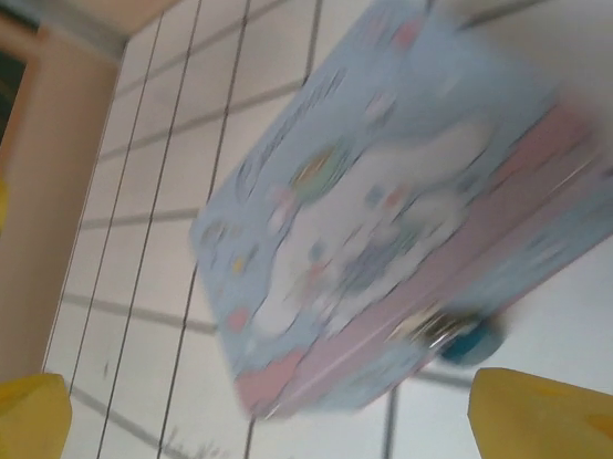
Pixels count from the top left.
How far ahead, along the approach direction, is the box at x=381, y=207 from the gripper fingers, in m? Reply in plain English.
The axial distance from the jaws to the box at x=381, y=207 is 0.091 m.
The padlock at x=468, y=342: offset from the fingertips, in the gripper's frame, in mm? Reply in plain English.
In the gripper's own frame, the offset from the fingertips to the padlock at x=468, y=342 is 89 mm to the right, 55 mm down and 80 mm forward.
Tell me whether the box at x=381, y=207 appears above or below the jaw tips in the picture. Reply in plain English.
In the picture, the box at x=381, y=207 is above the jaw tips.
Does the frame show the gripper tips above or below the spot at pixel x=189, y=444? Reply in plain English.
The gripper tips appear above the spot at pixel x=189, y=444 in the frame.
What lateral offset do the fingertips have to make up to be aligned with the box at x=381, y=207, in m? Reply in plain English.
To line the gripper up with the box at x=381, y=207, it needs to move 0.046 m to the right.
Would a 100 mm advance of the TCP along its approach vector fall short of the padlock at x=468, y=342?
nope
